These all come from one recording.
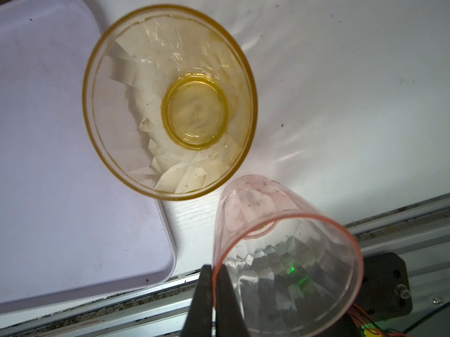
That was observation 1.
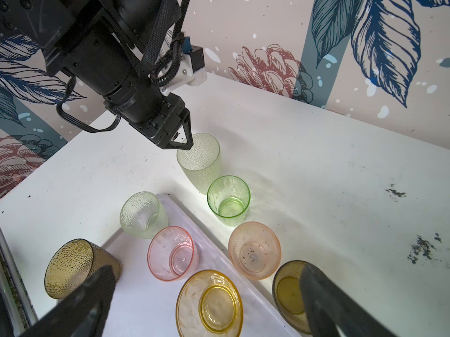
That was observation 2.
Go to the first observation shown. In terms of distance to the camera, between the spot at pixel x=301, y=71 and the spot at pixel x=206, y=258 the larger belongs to the spot at pixel x=206, y=258.
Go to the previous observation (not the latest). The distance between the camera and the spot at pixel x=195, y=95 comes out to 16.8cm.
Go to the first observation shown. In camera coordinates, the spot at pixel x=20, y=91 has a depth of 16.5cm.
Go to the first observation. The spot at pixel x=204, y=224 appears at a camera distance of 20.1cm.
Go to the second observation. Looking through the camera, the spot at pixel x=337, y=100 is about 48.9cm away.
